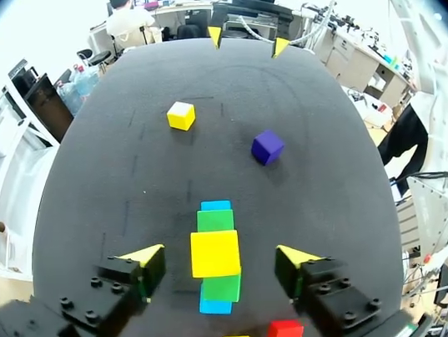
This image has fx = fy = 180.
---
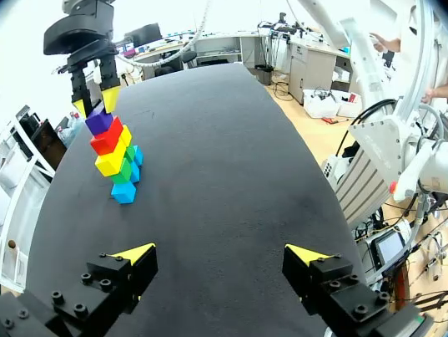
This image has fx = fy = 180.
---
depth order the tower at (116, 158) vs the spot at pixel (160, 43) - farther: the spot at pixel (160, 43)
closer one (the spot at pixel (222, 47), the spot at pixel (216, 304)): the spot at pixel (216, 304)
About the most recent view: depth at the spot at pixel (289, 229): 22 cm
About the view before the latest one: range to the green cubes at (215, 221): 14 cm
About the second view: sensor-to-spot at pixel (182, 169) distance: 31 cm
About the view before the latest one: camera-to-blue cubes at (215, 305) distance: 13 cm
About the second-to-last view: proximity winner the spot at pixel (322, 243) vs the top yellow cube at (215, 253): the top yellow cube at (215, 253)
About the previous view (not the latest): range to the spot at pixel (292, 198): 22 cm
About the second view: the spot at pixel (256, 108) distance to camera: 43 cm
